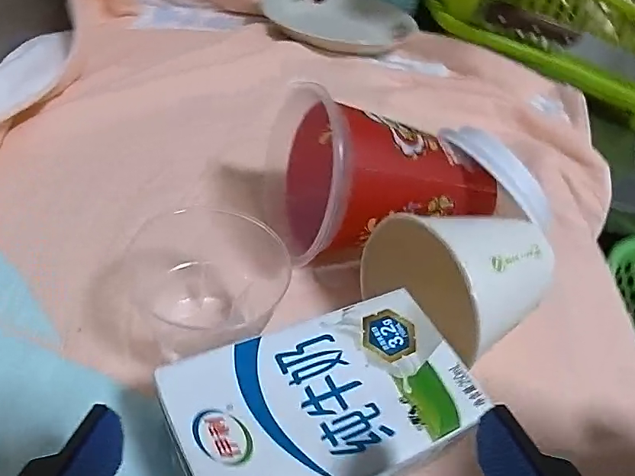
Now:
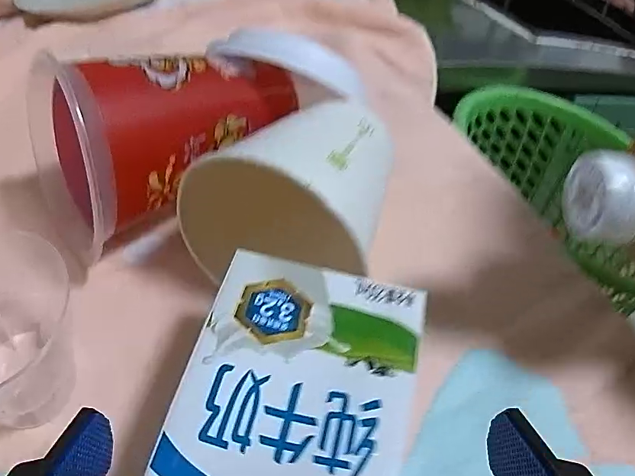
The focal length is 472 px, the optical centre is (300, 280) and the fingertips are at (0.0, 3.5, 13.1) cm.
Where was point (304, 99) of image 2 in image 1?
[501, 208]
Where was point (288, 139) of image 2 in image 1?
[469, 228]
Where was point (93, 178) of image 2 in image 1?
[332, 206]
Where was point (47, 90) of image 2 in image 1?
[301, 111]
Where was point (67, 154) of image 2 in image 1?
[300, 171]
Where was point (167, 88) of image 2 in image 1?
[406, 155]
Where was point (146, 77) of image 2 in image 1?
[393, 139]
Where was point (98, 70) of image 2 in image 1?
[358, 117]
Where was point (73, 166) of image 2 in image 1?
[303, 184]
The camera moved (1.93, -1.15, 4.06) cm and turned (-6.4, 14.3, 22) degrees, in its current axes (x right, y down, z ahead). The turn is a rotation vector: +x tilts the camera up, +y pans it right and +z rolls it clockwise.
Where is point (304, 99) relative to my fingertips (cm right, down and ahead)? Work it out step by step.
In image 1: (501, 208)
Lens distortion: too large to triangulate
Depth by eye ≈ 20.4 cm
Right of the camera ≈ 0.2 cm
Down from the camera ≈ -8.3 cm
From the fingertips = (right, down, depth) - fingertips = (0.2, -8.3, 20.4) - (0.0, 3.5, 13.1) = (0.2, -11.8, 7.3) cm
If I closed now, would that point be between the fingertips? no
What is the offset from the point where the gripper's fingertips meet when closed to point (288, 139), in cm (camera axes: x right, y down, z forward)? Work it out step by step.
In image 1: (469, 228)
Lens distortion: too large to triangulate
Depth by eye ≈ 15.9 cm
Right of the camera ≈ -0.4 cm
Down from the camera ≈ -4.9 cm
From the fingertips = (right, down, depth) - fingertips = (-0.4, -4.9, 15.9) - (0.0, 3.5, 13.1) = (-0.4, -8.4, 2.8) cm
If I closed now, would that point be between the fingertips? no
